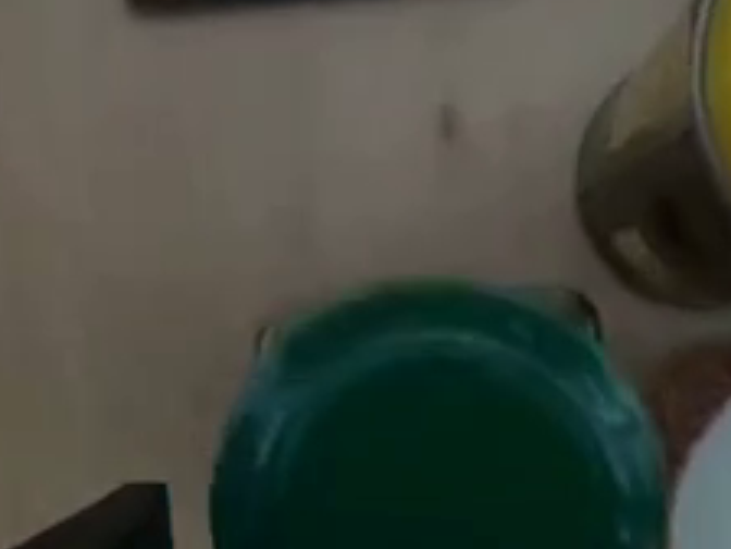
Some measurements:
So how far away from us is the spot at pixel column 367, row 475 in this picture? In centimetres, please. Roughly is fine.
The spot at pixel column 367, row 475 sits about 10 centimetres away.
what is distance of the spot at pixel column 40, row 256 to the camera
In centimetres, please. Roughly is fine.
The depth is 21 centimetres.
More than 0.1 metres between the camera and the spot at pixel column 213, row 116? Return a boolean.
True
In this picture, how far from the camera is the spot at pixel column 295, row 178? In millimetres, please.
About 210 millimetres.
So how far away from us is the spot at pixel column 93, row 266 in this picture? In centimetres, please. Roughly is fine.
Close to 21 centimetres.
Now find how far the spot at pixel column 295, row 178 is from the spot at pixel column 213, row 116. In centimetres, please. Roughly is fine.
Close to 2 centimetres.
